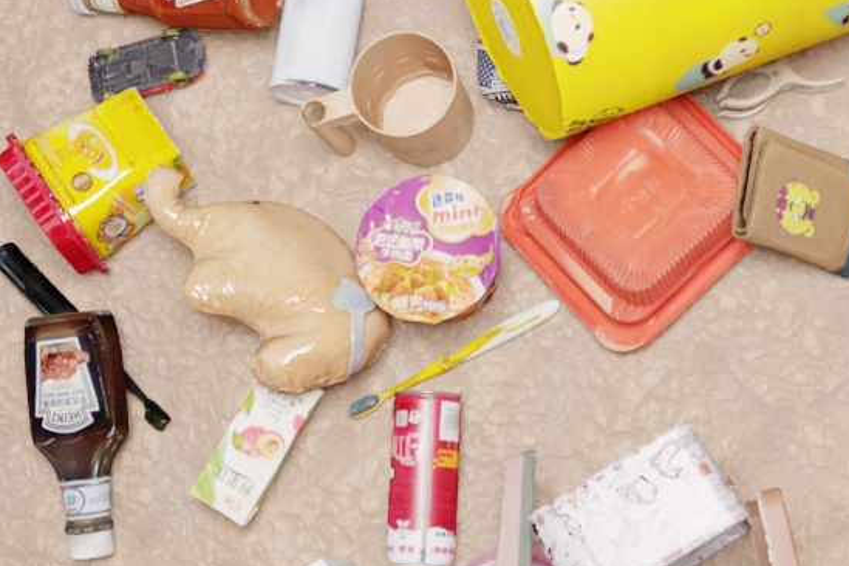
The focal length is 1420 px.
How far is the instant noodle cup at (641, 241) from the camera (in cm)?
108.4
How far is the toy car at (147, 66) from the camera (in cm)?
120.9
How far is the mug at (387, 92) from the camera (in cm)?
112.1
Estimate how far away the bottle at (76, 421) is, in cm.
113.6
